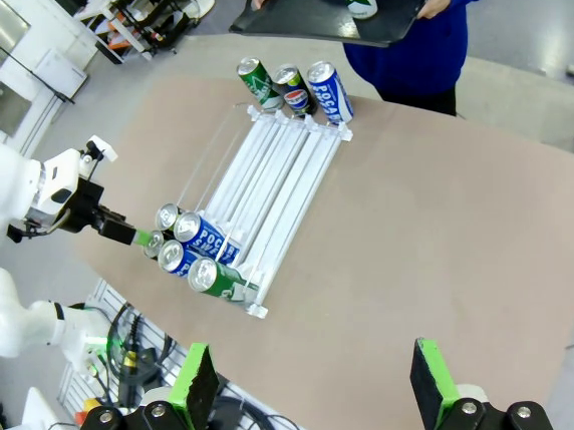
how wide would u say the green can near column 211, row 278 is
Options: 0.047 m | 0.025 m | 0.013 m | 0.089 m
0.047 m
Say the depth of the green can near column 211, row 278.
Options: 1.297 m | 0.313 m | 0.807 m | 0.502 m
0.502 m
